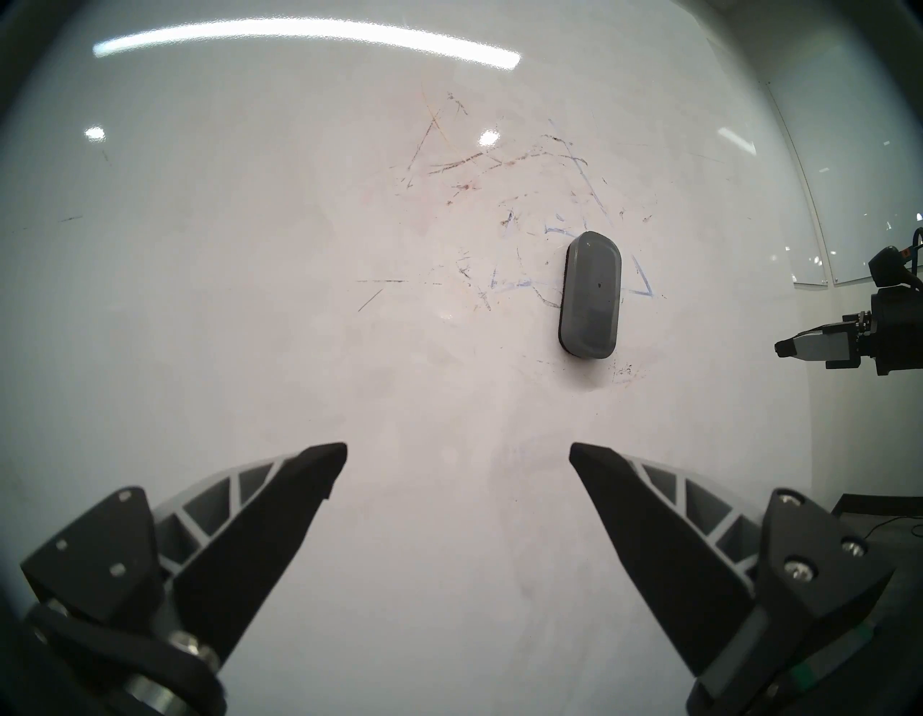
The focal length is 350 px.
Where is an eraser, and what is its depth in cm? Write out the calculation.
Position in the image: (590, 296)
Opposite edges: (585, 359), (597, 232)
Apparent size = √((597 − 585)² + (359 − 232)²) = 128 px
Physical size ≈ 12.6 cm
Distance from the camera = focal length × physical size ÷ apparent size = 350 × 12.6 ÷ 128 = 34.5 cm
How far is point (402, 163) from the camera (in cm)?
28.9
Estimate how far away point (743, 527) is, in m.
0.062
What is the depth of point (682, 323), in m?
0.409
